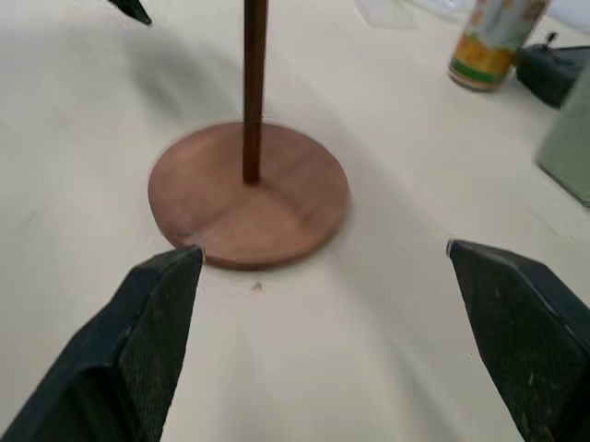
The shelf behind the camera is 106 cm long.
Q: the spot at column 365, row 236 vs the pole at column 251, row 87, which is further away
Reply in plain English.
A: Of the spot at column 365, row 236 and the pole at column 251, row 87, the one with the larger depth is the spot at column 365, row 236.
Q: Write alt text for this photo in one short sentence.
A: A round brown base with an upright pole stands on a pale surface, seen between two dark gripper fingers.
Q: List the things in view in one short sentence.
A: In view are a brown stand with a round base and a pole, a colourful can-like container, a dark object beside it, part of a greyish-green object and two dark gripper fingers.
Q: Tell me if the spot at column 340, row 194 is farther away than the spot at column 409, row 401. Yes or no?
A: yes
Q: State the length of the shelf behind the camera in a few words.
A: 106 cm
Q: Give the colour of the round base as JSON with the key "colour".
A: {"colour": "brown"}
